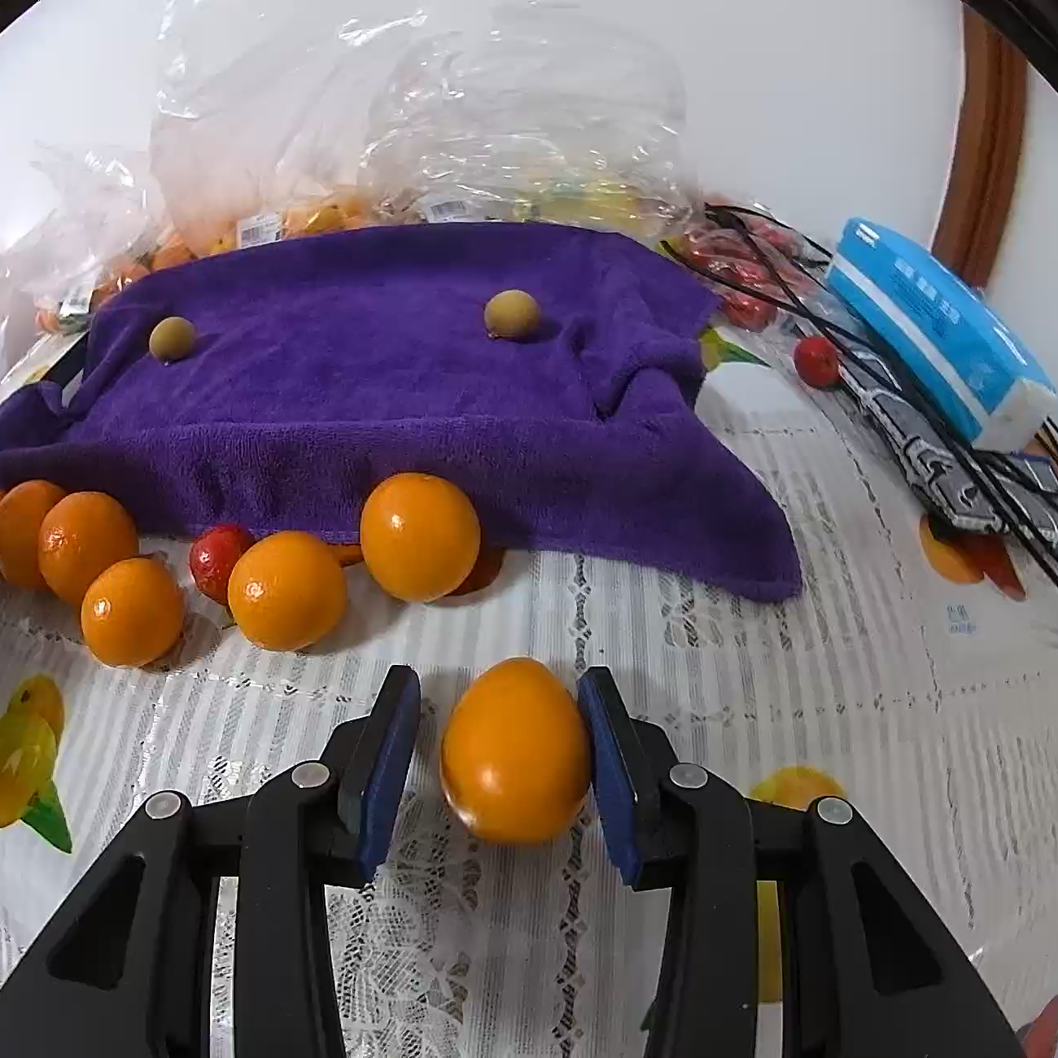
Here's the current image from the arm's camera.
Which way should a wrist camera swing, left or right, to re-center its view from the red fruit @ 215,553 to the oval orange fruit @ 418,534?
Right
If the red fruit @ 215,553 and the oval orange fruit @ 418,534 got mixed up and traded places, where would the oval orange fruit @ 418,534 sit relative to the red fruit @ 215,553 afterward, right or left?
Left
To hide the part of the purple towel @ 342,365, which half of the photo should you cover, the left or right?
Left
